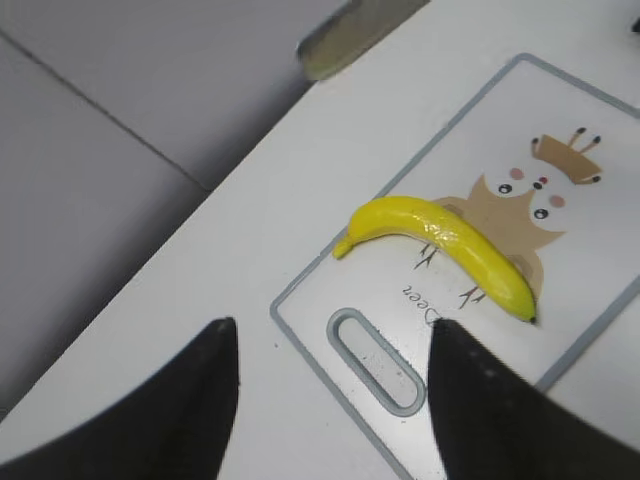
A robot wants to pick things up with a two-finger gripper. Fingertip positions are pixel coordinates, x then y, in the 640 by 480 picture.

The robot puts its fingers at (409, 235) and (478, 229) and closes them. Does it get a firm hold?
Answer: No

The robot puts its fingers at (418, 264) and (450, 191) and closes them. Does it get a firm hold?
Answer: Yes

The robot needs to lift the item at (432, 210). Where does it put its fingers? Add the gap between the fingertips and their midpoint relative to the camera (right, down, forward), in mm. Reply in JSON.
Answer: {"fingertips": [[431, 263], [454, 202]], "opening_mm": 62, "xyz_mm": [109, 7, 448]}

